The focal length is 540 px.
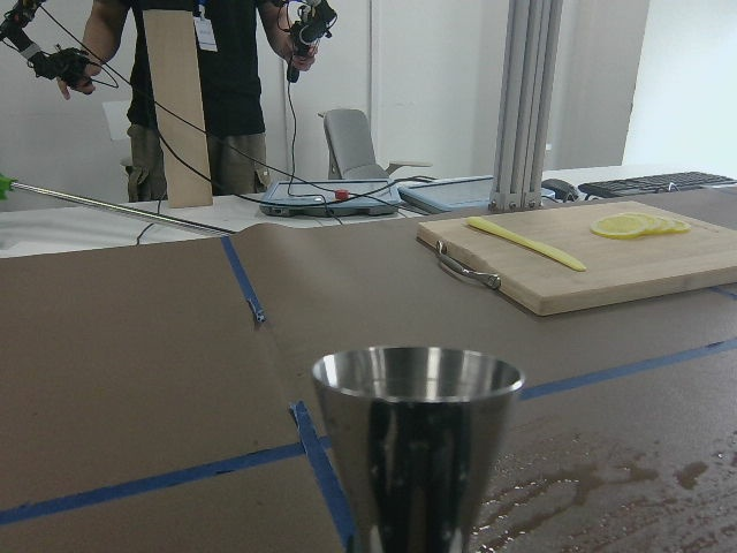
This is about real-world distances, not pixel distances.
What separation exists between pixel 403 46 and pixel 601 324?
7.955ft

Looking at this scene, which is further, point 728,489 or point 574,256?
point 574,256

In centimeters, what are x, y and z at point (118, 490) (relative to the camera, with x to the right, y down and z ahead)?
(-12.0, 10.1, 25.6)

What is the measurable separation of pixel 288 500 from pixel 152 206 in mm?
1085

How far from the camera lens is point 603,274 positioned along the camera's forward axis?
0.475 meters

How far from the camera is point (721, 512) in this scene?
0.243 meters

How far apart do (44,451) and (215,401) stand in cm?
9.1

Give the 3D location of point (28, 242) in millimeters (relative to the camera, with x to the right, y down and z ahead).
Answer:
(-605, -66, 948)

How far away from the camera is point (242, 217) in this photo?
3.654ft

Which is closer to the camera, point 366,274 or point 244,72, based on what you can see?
point 366,274

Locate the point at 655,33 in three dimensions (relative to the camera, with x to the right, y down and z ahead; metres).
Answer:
(1.219, -1.044, 2.267)

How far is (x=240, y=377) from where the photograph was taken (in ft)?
1.146

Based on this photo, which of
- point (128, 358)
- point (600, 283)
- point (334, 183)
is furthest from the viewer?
point (334, 183)

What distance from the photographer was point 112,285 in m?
0.495

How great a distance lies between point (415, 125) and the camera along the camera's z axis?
107.02 inches

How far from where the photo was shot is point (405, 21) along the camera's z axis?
252.0 centimetres

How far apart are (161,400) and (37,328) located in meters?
0.161

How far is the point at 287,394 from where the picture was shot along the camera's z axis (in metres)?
0.331

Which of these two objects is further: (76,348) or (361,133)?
(361,133)

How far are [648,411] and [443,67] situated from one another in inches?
103.40

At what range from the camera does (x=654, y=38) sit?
2.272 metres

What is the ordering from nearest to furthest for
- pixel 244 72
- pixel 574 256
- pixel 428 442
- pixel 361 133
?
pixel 428 442 → pixel 574 256 → pixel 244 72 → pixel 361 133

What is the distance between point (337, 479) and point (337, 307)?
20.4cm
